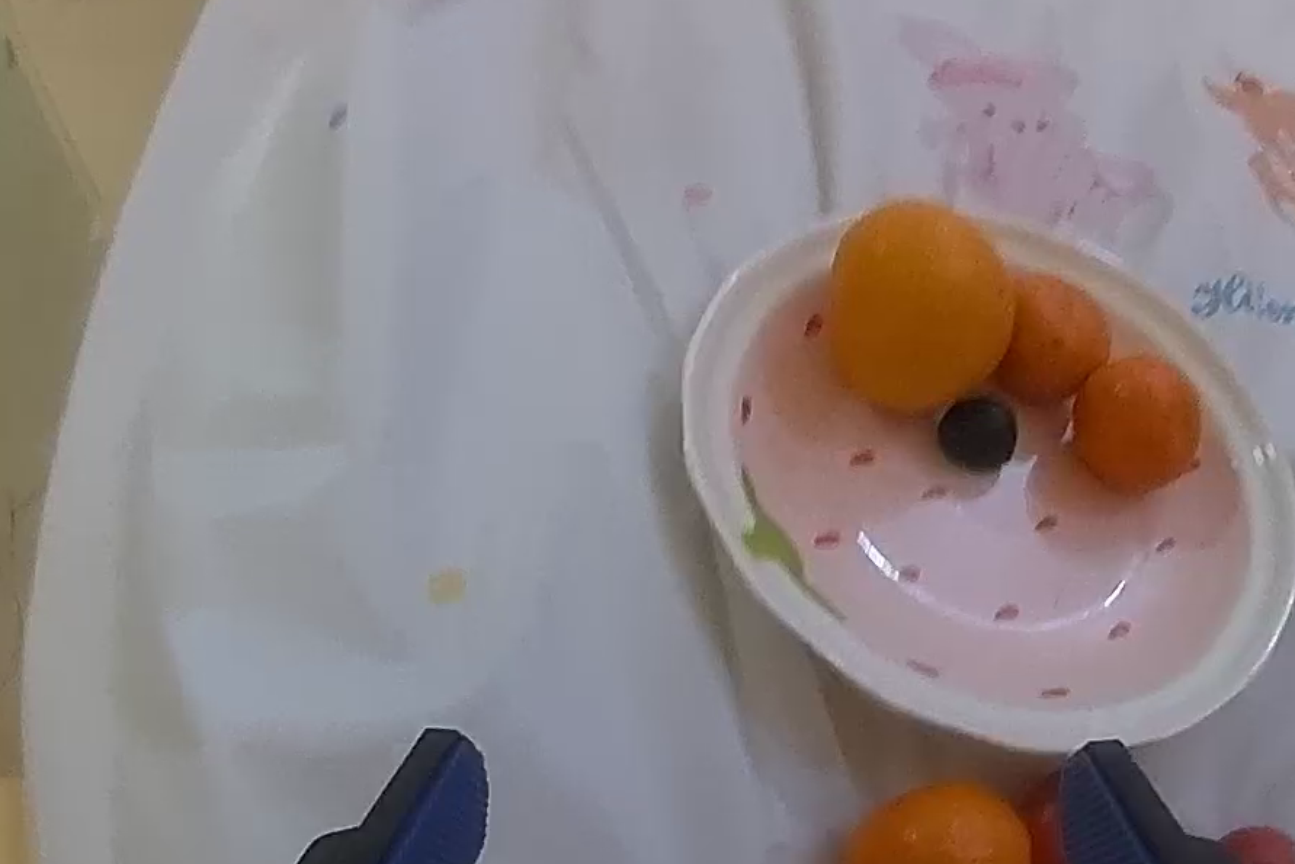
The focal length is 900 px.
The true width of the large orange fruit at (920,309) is 2 inches.
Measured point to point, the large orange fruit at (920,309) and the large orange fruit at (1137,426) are 3 inches apart.
